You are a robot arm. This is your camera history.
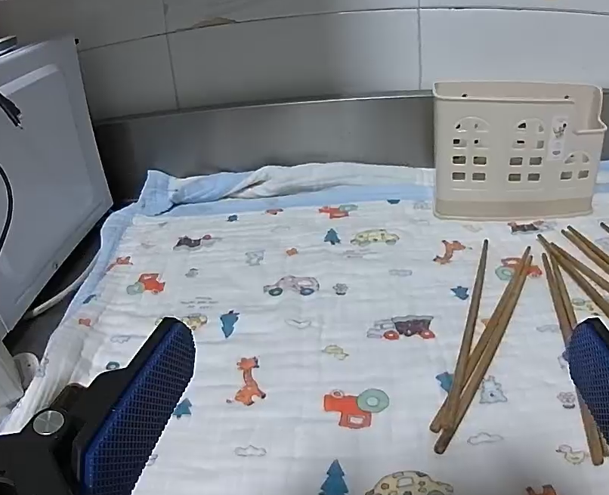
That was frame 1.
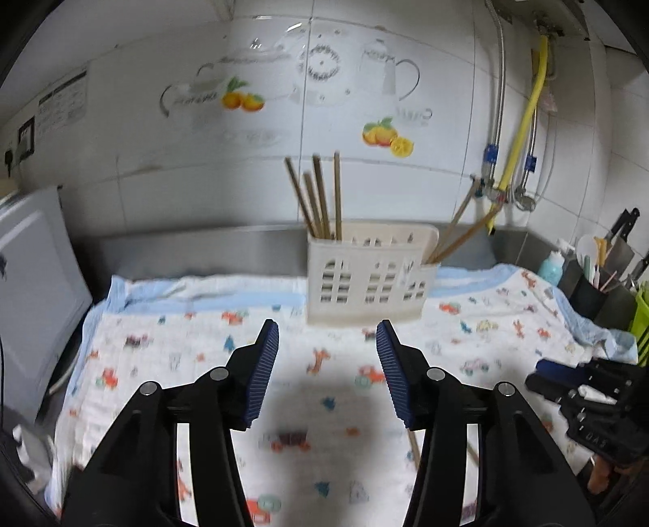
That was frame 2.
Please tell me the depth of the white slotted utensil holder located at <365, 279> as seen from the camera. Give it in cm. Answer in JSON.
{"answer_cm": 33.0}
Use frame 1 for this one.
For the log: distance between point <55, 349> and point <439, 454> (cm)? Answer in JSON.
{"answer_cm": 31.3}
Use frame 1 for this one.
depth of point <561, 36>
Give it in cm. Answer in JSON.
{"answer_cm": 49.8}
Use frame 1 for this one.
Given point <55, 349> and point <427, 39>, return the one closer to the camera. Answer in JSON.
{"answer": "point <55, 349>"}
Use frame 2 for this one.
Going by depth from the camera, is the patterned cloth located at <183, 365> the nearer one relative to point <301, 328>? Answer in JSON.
{"answer": true}
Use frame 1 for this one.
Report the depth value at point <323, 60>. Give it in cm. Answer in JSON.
{"answer_cm": 55.9}
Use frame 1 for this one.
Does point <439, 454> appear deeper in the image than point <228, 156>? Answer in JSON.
{"answer": false}
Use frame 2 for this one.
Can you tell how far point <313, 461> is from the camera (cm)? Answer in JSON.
{"answer_cm": 19.3}
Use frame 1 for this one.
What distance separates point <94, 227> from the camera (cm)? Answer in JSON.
{"answer_cm": 58.9}
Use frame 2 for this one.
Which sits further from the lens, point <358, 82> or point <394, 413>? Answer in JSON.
{"answer": "point <358, 82>"}
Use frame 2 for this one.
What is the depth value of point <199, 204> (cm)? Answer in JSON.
{"answer_cm": 37.4}
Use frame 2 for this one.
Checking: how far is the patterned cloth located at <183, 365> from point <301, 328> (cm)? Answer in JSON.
{"answer_cm": 18.3}
